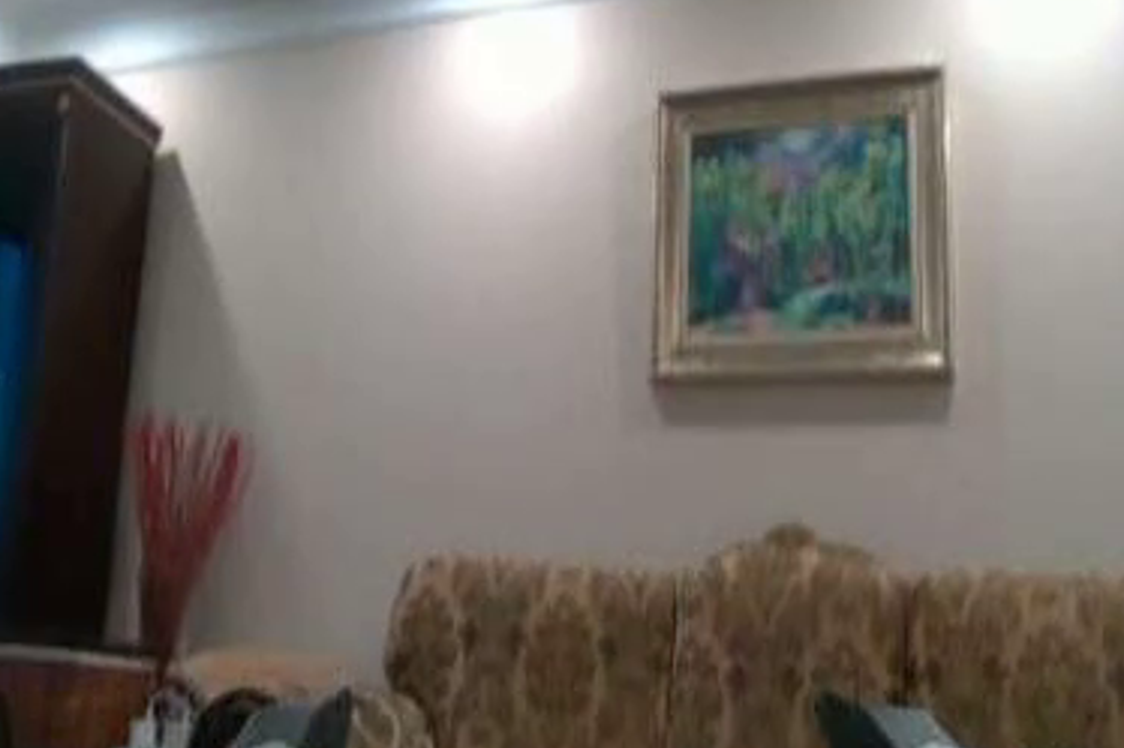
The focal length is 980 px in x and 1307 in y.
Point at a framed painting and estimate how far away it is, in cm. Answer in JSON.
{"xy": [803, 190], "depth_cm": 264.6}
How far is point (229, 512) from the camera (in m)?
2.996
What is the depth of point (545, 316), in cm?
281.6
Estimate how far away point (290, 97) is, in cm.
323.1
